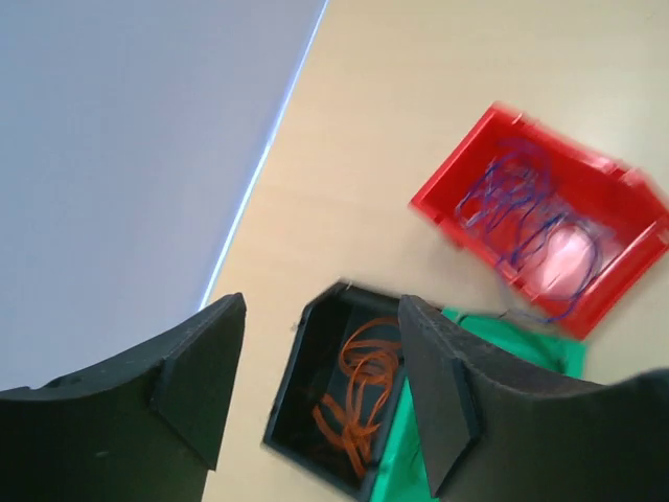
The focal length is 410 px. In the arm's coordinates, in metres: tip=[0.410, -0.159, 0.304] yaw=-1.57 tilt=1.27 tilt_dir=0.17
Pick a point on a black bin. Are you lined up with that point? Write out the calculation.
Black bin: pixel (332, 316)
Where the gripper would land if lowered vertically: (484, 360)
Offset right in the image ≈ -0.144 m
Offset up in the image ≈ 0.052 m
Image right, in the arm's axes = (cos(yaw), sin(yaw)) = (cos(-1.57), sin(-1.57)) = (0.001, -1.000)
Image up, in the arm's axes = (-sin(yaw), cos(yaw)) = (1.000, 0.001)
Move = offset right × image right + offset up × image up = -0.144 × (0.001, -1.000) + 0.052 × (1.000, 0.001) = (0.052, 0.144) m
New position = tip + move = (0.410, -0.159) + (0.052, 0.144) = (0.462, -0.015) m
Length of the move = √(0.052² + 0.144²) = 0.153 m
Lined up (within 0.02 m)? 0.153 ≥ 0.02, so no
